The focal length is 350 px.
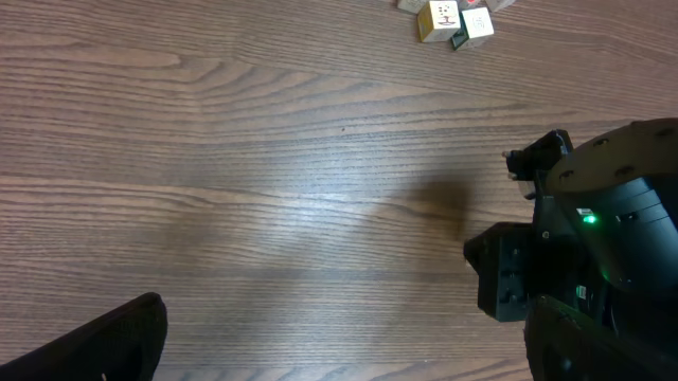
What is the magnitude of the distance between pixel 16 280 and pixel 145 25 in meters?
0.242

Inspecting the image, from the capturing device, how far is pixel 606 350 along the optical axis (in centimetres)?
6.4

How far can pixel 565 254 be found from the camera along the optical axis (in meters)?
0.218

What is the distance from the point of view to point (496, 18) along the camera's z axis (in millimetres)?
392

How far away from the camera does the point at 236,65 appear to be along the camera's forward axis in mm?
327

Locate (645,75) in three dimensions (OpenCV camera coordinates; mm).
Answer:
(388, -147, 433)

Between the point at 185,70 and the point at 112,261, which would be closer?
the point at 112,261

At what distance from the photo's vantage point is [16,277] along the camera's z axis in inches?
10.90

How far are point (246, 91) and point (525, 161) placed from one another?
0.248 metres

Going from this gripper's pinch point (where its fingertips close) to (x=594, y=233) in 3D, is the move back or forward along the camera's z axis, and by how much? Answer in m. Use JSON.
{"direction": "forward", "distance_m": 0.057}

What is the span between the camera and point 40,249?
0.282 meters

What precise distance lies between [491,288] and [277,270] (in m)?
0.184

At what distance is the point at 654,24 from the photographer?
44.2 cm

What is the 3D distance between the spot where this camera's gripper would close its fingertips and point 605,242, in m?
0.131

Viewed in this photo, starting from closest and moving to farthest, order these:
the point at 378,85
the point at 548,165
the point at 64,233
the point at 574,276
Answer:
1. the point at 574,276
2. the point at 548,165
3. the point at 64,233
4. the point at 378,85

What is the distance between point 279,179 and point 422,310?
0.639 feet

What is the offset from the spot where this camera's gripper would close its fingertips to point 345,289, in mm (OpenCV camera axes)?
(6, 61, 239)

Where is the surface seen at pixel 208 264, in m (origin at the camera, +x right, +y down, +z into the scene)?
(-0.119, 0.065, 0.309)

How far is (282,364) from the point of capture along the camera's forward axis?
1.038 feet

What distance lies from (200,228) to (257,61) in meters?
0.166

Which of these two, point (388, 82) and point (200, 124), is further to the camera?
point (388, 82)

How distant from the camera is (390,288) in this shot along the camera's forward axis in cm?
34.3

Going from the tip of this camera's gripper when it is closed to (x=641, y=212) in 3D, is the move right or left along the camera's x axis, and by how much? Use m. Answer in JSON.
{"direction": "right", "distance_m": 0.120}

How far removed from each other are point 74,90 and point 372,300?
0.330 metres

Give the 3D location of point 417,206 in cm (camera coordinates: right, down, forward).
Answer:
(8.0, 1.6, 35.6)

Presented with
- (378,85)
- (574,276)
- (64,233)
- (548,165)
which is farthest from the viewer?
(378,85)
